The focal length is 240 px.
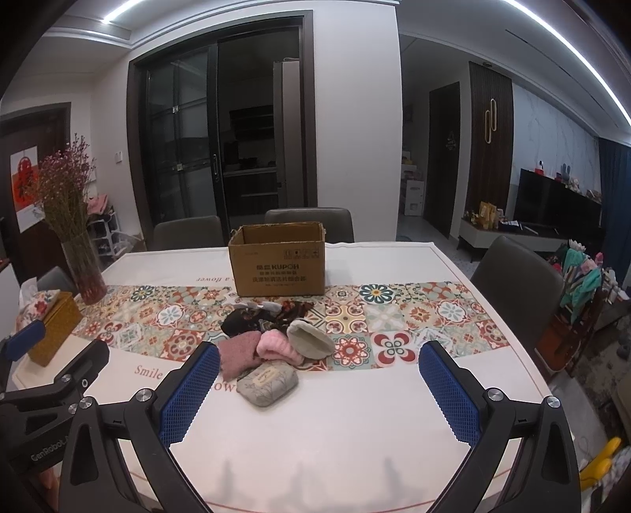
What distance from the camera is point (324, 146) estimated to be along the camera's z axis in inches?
57.36

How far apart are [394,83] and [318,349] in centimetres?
167.7

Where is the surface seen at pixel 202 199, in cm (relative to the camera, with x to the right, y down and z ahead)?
(-94.2, -57.8, 173.4)

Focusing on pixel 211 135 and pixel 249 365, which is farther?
pixel 211 135

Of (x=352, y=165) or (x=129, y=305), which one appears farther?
(x=352, y=165)

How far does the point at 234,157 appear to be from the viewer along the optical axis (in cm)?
344.4

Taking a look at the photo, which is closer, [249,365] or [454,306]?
[249,365]

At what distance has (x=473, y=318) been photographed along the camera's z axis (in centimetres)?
50.8

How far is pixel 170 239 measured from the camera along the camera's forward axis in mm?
940

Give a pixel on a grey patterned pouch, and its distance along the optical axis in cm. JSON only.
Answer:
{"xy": [267, 384], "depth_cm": 35.7}

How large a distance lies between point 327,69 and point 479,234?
6.716 feet

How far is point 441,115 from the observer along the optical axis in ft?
8.338

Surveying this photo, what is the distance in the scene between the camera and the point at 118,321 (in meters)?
0.505

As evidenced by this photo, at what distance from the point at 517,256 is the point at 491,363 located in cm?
39.5

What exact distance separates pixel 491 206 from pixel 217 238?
2546mm

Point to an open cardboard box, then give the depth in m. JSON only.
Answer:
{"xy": [279, 259], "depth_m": 0.560}

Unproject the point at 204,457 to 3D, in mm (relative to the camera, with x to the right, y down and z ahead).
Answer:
(-171, 276, 253)

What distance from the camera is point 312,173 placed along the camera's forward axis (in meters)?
1.545

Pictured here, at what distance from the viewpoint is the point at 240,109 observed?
2947mm
